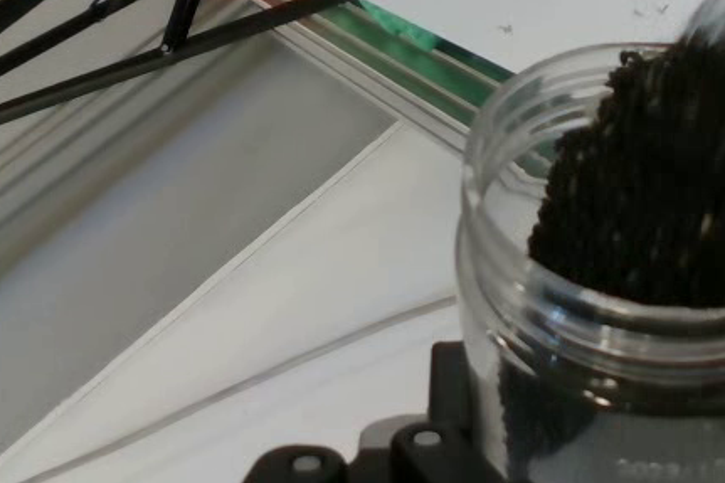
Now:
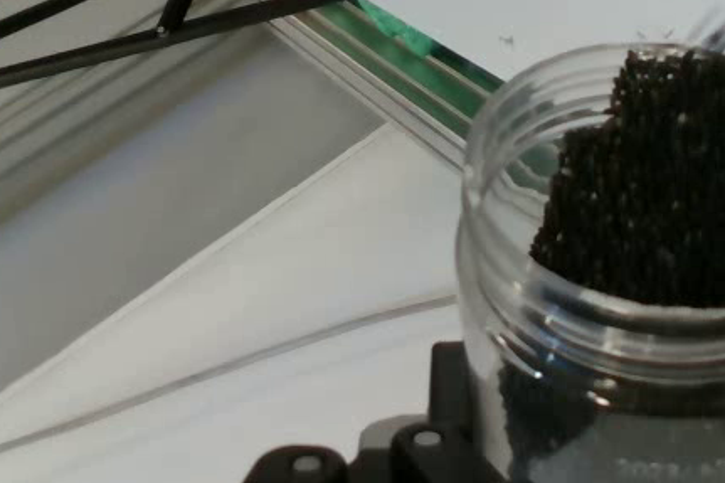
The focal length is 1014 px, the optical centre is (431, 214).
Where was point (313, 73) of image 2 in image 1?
[322, 77]
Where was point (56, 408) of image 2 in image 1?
[95, 429]
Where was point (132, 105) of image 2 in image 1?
[146, 124]
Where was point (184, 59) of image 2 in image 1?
[194, 74]
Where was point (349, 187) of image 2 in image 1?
[365, 188]
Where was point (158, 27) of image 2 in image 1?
[163, 45]
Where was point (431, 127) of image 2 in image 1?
[441, 121]
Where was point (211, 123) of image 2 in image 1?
[225, 136]
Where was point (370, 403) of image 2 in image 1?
[403, 401]
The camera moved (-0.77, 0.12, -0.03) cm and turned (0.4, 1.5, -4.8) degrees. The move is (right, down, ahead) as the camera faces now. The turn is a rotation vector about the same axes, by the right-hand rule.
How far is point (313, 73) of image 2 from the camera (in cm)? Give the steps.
In image 1: (322, 77)
Lens distortion: small
With the camera's turn undone = (322, 77) rotated by (-0.4, -1.5, 4.8) degrees = (307, 74)
Parallax in x = 307 − 313 = -6 px, too small to triangulate
Depth ≈ 104.4 cm
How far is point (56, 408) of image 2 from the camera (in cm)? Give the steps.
In image 1: (95, 429)
Lens distortion: small
With the camera's turn undone = (95, 429) rotated by (-0.4, -1.5, 4.8) degrees = (47, 408)
Parallax in x = 47 − 56 = -9 px, too small to triangulate
Depth ≈ 82.2 cm
